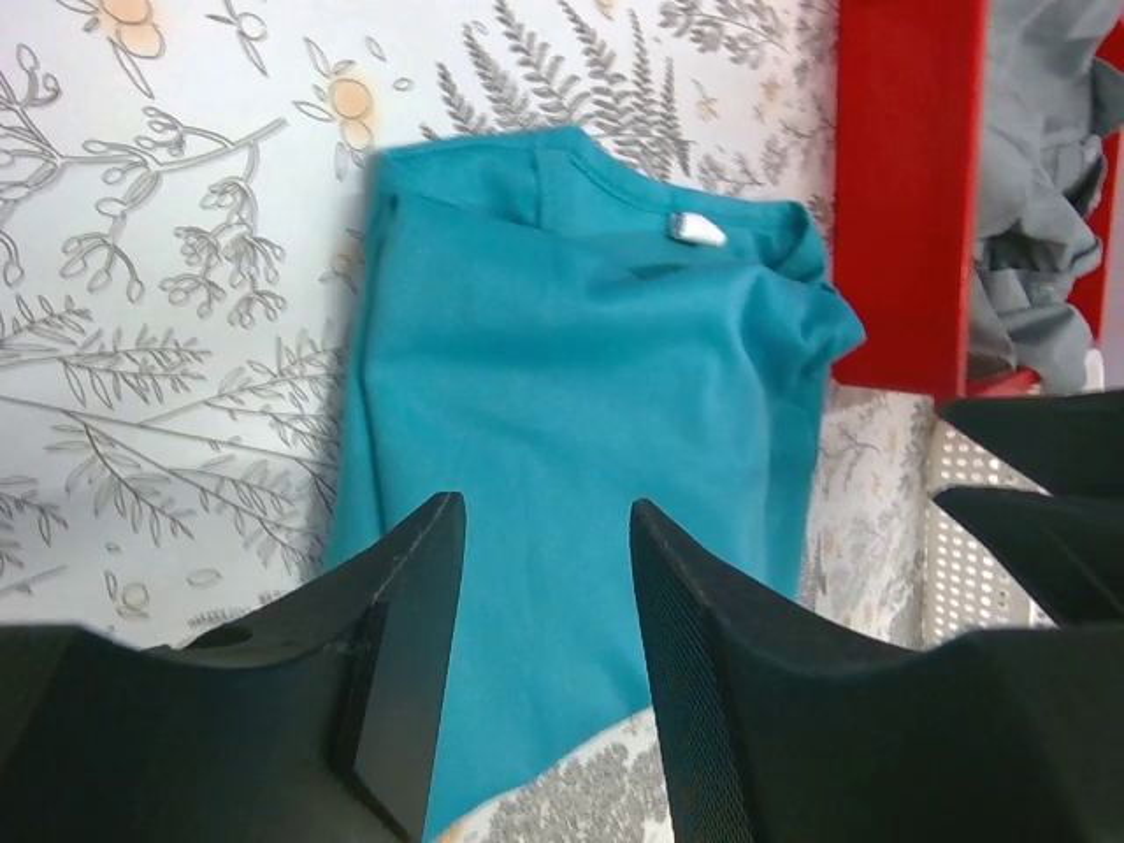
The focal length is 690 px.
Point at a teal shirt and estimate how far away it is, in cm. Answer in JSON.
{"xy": [564, 364], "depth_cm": 23.7}
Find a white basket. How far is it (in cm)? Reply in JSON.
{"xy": [970, 589], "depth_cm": 56.1}
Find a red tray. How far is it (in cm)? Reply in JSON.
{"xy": [910, 57], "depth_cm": 36.0}
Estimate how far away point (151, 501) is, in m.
0.172
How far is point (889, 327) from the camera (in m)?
0.392
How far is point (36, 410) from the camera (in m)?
0.154
